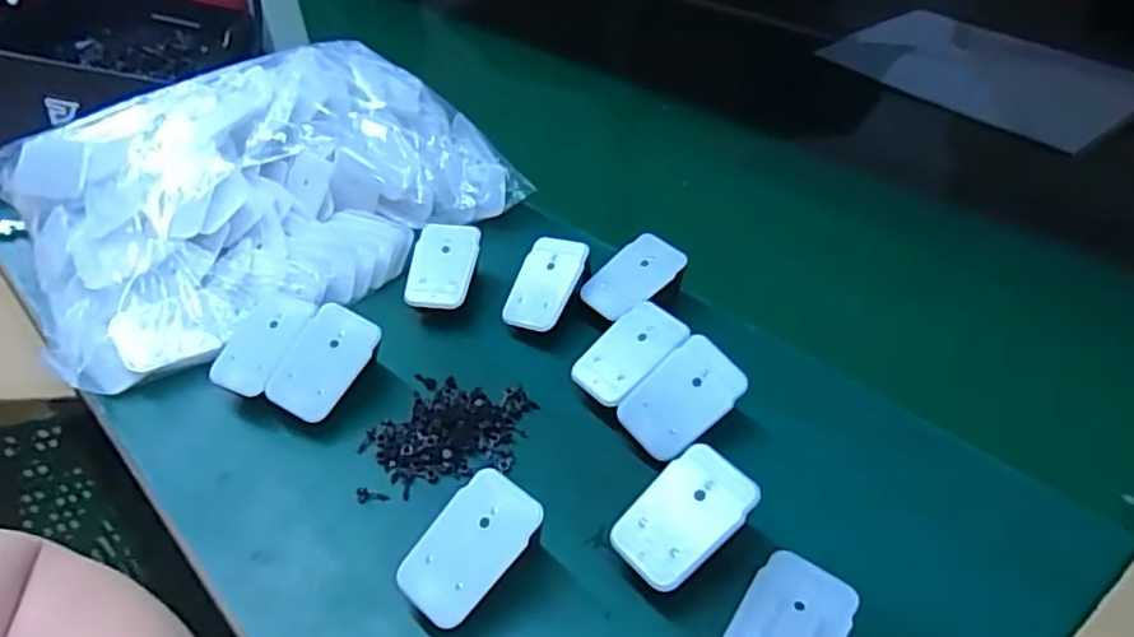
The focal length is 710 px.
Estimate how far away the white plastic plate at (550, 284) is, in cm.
49.1
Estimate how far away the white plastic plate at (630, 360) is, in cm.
43.8
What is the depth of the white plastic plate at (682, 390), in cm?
41.0
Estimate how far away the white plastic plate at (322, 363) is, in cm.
44.1
